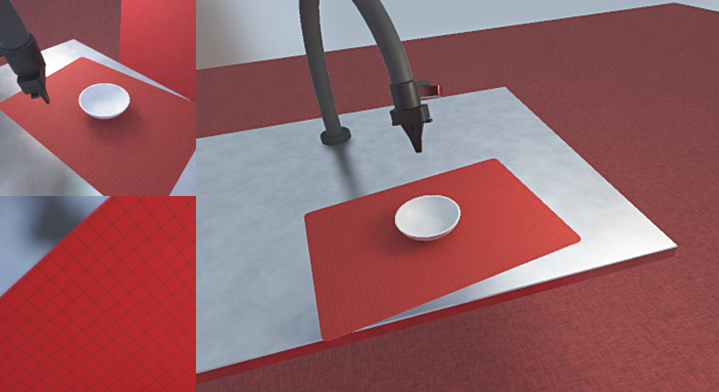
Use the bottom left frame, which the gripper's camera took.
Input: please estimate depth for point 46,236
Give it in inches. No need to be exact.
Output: 7 in
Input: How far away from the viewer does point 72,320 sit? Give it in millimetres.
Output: 209 mm
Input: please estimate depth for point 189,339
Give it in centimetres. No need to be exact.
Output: 22 cm
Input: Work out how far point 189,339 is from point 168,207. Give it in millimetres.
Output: 88 mm
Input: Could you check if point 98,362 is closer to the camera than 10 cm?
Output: no
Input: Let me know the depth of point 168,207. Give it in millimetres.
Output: 185 mm
